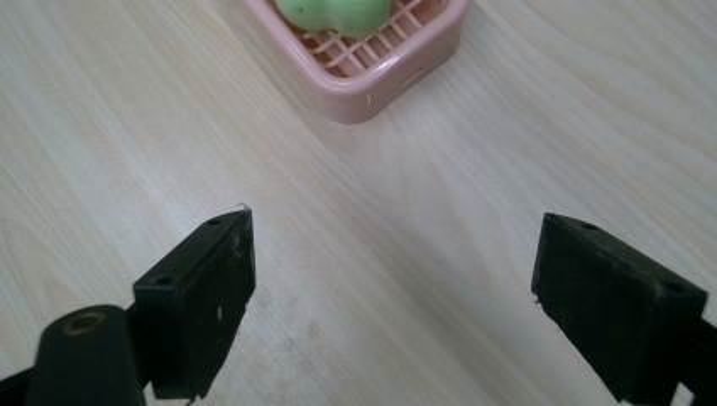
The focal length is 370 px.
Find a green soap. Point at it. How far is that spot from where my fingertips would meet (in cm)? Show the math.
Where the fingertips would meet: pixel (386, 231), depth ~ 11.2 cm
Green soap: pixel (354, 17), depth ~ 15.2 cm
Ahead = object depth - fingertip depth = 15.2 - 11.2 = 4.0 cm
Right of the fingertips ~ -1.0 cm
Down from the fingertips ~ -8.6 cm
Distance = sqrt(ahead**2 + right**2 + down**2) = sqrt(4.0**2 + (-1.0)**2 + (-8.6)**2) = 9.5 cm
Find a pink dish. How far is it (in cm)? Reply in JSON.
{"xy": [381, 63], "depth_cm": 15.8}
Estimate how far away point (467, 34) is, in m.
0.191
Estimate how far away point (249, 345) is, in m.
0.177
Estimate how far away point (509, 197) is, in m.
0.179
